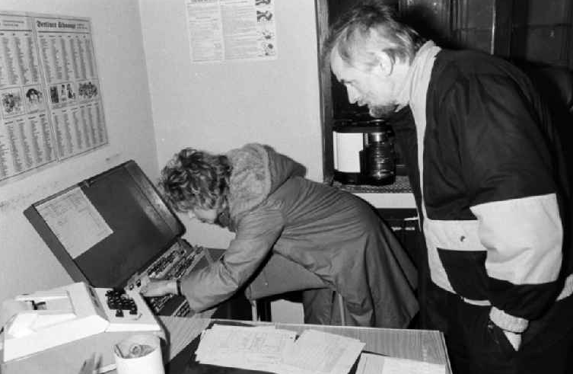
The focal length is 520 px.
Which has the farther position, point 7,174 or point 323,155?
point 323,155

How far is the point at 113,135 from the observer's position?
86.3 inches

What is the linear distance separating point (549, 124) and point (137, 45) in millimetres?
1872

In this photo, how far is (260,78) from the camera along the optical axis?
2470 millimetres

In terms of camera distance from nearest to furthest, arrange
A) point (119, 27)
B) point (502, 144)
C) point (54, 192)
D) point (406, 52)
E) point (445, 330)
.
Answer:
point (502, 144), point (406, 52), point (445, 330), point (54, 192), point (119, 27)

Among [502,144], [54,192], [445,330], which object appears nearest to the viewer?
[502,144]

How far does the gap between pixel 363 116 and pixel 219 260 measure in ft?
4.24

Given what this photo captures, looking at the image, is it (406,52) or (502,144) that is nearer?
(502,144)

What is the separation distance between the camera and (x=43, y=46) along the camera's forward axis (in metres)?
1.76

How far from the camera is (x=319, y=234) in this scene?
5.82ft

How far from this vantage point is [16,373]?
45.9 inches

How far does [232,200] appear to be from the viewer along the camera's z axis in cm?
166

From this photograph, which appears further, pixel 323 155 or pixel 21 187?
pixel 323 155

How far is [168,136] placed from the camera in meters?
2.61

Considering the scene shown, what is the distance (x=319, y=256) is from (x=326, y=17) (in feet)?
3.81

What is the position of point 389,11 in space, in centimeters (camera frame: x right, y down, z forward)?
(25, -43, 127)

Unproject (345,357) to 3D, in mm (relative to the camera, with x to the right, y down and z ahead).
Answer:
(147, 423, 1283)

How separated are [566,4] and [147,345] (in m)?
4.16

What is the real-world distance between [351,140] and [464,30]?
70cm

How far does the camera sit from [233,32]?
2446 mm

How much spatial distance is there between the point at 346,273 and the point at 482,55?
0.87m

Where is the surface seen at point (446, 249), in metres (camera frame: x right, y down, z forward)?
(0.39, 0.15, 1.25)

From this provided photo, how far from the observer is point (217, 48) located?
2476 mm
